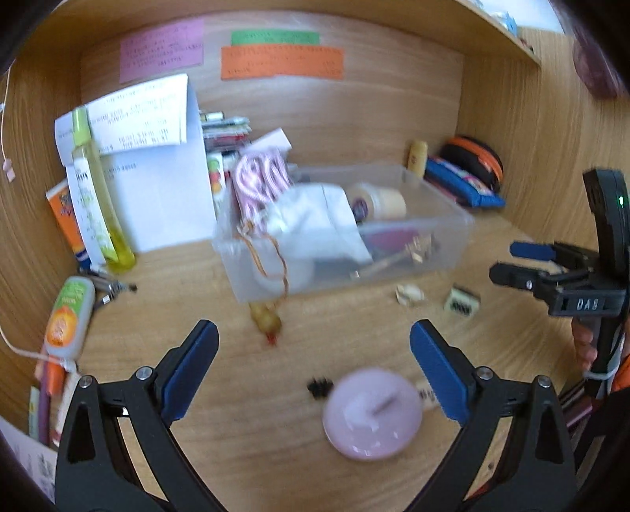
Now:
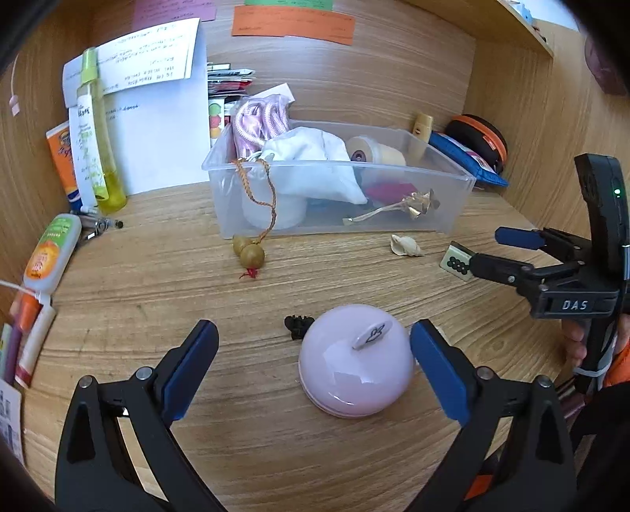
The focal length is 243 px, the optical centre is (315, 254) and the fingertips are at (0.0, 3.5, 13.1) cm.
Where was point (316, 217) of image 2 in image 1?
[325, 275]
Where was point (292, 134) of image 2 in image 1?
[295, 197]
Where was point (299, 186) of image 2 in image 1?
[307, 250]
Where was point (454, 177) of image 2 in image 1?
[453, 220]
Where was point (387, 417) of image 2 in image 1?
[401, 455]
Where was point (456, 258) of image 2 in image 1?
[458, 300]
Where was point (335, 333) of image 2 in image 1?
[353, 392]
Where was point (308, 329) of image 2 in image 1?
[329, 393]
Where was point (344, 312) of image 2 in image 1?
[361, 375]
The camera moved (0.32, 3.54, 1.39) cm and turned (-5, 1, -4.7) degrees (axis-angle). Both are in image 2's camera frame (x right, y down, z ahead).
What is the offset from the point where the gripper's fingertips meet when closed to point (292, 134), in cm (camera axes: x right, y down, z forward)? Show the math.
Match in image 1: (295, 197)
Lens distortion: too large to triangulate
Estimated depth ≈ 21.0 cm
Right of the camera ≈ -2.1 cm
Down from the camera ≈ -11.4 cm
Offset = (right, down, depth) - fingertips = (-2.1, -11.4, 21.0) - (0.0, 3.5, 13.1) = (-2.1, -14.9, 7.9) cm
Would the fingertips close on that exact spot? no
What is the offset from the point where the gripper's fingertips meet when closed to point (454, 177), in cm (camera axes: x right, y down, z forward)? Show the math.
Match in image 1: (453, 220)
Lens distortion: too large to triangulate
Estimated depth ≈ 19.8 cm
Right of the camera ≈ 13.5 cm
Down from the camera ≈ -7.5 cm
Offset = (right, down, depth) - fingertips = (13.5, -7.5, 19.8) - (0.0, 3.5, 13.1) = (13.5, -11.0, 6.7) cm
Would the fingertips close on that exact spot? no
